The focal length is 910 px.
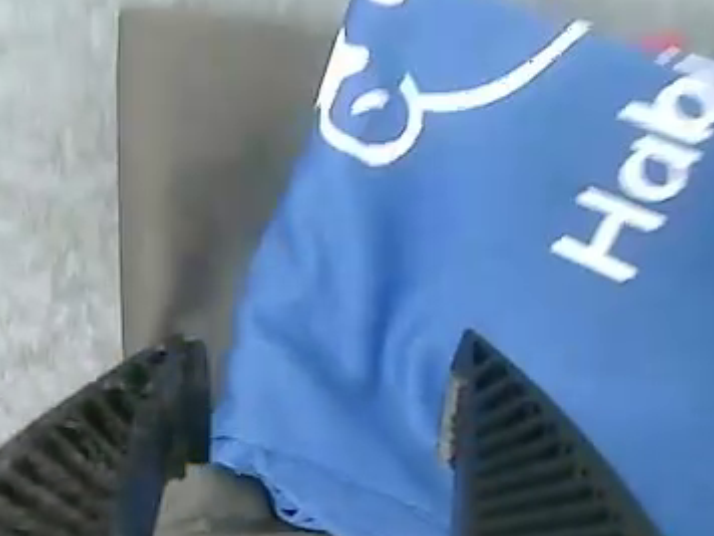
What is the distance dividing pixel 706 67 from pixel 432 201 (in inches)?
2.77

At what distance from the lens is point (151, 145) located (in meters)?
0.239

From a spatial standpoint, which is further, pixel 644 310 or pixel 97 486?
pixel 644 310

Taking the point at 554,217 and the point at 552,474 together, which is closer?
the point at 552,474

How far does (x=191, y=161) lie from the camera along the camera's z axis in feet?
0.788

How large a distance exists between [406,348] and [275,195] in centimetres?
5.4

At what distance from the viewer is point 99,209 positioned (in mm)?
265

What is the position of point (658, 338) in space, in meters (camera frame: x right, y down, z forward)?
(0.070, 0.016, 0.223)

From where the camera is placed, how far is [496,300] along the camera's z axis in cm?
23.0

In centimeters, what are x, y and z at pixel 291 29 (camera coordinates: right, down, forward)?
(-1.8, -6.5, 24.8)

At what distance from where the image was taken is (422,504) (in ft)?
0.712

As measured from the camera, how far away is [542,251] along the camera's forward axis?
0.228 metres

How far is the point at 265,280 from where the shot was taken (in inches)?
8.90

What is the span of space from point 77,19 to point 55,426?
187 mm

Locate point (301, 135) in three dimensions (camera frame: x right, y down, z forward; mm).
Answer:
(-15, -36, 245)

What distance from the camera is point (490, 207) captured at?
0.231 m

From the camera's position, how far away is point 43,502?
0.312 ft

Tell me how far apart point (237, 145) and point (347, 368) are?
0.221 ft

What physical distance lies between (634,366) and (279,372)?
8.4cm

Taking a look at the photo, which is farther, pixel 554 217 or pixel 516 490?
pixel 554 217

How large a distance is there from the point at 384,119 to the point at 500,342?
63 millimetres
